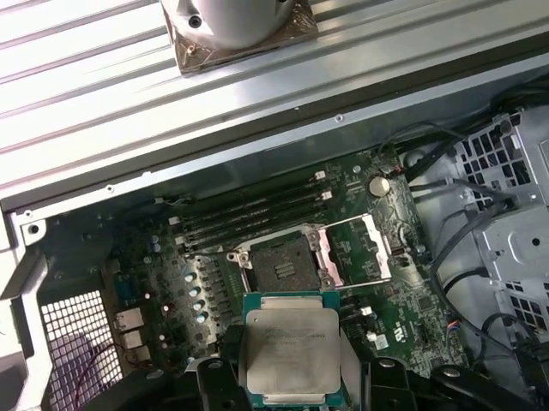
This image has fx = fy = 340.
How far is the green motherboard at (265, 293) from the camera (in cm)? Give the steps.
True size ≈ 28.3 cm
Edges: (145, 322), (429, 255)
Size in the image = √((429 - 145)² + (322 - 255)²) = 292 px
Distance from the camera = focal length × true size / size in the image = 340 × 28.3 / 292 = 33.0 cm
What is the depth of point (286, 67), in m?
0.37
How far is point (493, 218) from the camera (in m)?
0.26
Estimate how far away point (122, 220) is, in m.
0.31
